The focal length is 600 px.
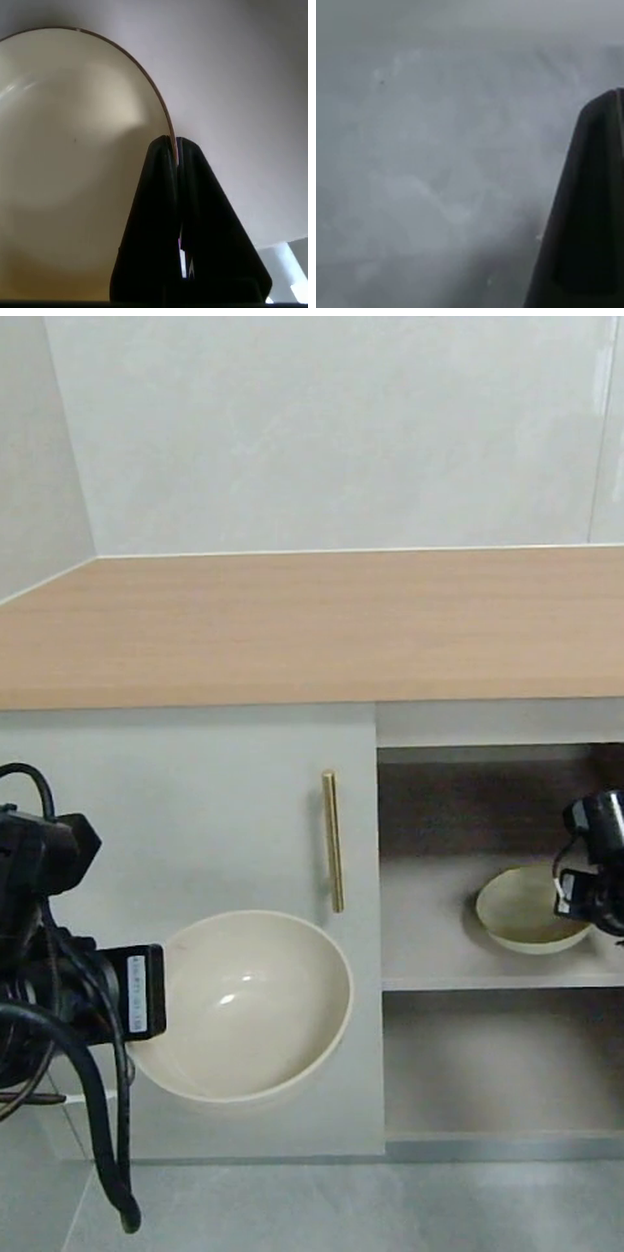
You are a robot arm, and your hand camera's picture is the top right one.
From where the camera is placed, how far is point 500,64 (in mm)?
767

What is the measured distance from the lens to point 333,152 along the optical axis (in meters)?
0.747

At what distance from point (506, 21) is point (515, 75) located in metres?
0.187

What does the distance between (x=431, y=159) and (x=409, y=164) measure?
1.03 inches

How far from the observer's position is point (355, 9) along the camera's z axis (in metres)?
0.537

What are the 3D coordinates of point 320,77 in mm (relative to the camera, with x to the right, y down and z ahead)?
(-172, -92, 758)

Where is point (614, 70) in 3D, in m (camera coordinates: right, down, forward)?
(0.190, -0.111, 0.766)

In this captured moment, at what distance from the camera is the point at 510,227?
73.9cm

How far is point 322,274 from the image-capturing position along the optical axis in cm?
73.0

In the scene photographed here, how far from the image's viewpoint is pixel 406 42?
64.3 cm

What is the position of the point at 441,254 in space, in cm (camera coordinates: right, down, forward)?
(-3.1, 11.9, 73.5)

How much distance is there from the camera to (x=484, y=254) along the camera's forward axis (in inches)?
28.94

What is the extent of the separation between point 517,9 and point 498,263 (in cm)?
32.2

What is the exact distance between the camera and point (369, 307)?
2.385ft

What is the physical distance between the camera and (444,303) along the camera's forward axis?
0.728m

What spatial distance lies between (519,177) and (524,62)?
148 mm
